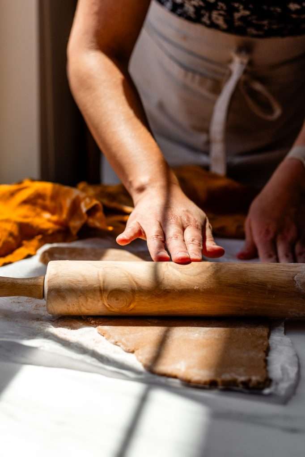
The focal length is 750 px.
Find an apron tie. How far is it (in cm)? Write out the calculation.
Position in the image: (225, 105)
Endpoints: (212, 171), (248, 56)
Span in the image = √((248 − 212)² + (171 − 56)²) = 121 px
Real span ≈ 20.2 cm
Distance = focal length × real span ÷ span in the image = 750 × 20.2 ÷ 121 = 125.2 cm
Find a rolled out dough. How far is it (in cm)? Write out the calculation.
Position in the image: (183, 338)
Endpoints: (40, 259), (267, 381)
Span in the image = √((267 − 40)² + (381 − 259)²) = 258 px
Real span ≈ 26.7 cm
Distance = focal length × real span ÷ span in the image = 750 × 26.7 ÷ 258 = 77.6 cm
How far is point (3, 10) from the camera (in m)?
1.520
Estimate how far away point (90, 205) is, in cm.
111.8
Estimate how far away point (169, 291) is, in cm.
80.7
